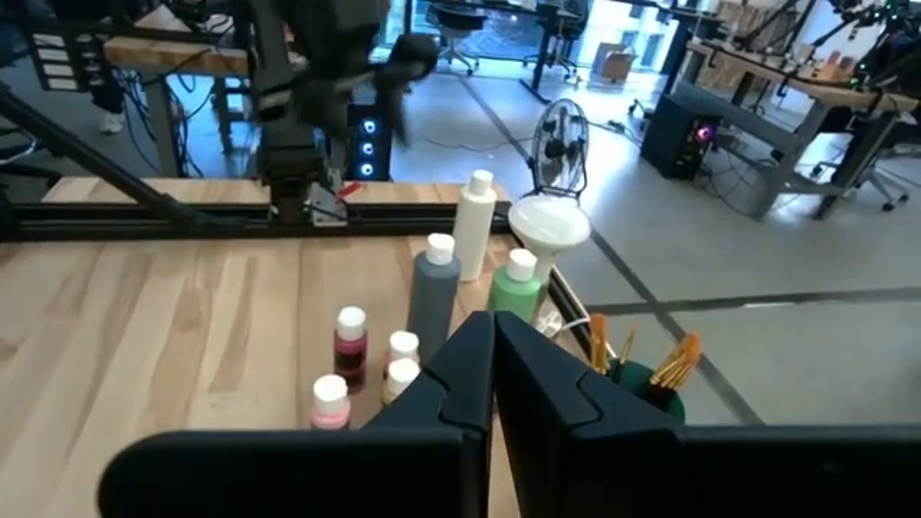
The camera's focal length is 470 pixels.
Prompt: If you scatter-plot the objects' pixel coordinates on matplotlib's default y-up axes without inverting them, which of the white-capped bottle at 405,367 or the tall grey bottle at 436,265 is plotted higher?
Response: The white-capped bottle.

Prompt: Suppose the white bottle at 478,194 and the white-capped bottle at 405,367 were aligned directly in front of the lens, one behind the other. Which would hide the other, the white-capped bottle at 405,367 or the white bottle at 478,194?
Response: The white-capped bottle.

